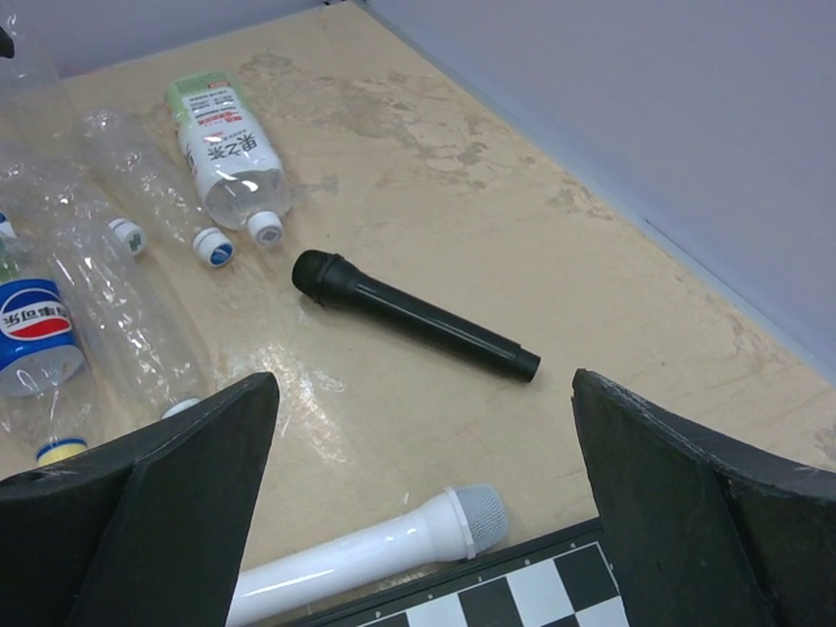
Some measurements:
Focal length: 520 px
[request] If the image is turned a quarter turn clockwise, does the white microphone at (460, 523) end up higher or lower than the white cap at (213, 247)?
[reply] lower
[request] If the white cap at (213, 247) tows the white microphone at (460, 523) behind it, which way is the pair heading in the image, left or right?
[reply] left
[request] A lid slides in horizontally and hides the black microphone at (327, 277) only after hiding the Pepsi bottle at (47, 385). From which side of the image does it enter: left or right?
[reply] left
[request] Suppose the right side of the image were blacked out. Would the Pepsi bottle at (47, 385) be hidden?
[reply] no
